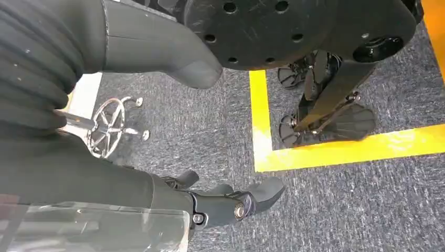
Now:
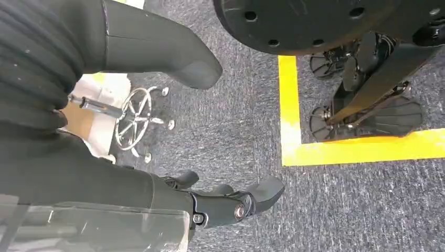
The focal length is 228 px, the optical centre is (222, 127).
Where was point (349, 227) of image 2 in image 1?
[317, 226]
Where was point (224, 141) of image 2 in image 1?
[199, 150]
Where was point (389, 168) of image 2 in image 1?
[349, 170]
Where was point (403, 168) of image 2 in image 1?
[361, 169]
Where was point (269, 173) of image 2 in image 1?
[243, 180]
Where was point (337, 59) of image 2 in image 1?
[301, 70]
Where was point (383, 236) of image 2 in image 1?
[347, 233]
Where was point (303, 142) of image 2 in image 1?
[273, 148]
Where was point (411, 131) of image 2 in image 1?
[366, 135]
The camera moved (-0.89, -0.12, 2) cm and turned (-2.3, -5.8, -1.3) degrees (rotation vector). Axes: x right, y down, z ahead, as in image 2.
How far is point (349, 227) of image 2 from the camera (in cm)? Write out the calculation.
Same point in image 1: (317, 226)
Lens distortion: small
Corrected for the turn = (317, 226) rotated by (2.3, 5.8, 1.3) degrees = (341, 222)
Disparity in x = 341 - 349 = -8 px, too small to triangulate
Depth by eye: about 52.2 cm
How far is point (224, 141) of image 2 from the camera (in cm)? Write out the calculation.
Same point in image 1: (199, 150)
Lens distortion: small
Corrected for the turn = (199, 150) rotated by (2.3, 5.8, 1.3) degrees = (222, 140)
Disparity in x = 222 - 224 = -2 px, too small to triangulate
Depth by eye: about 81.3 cm
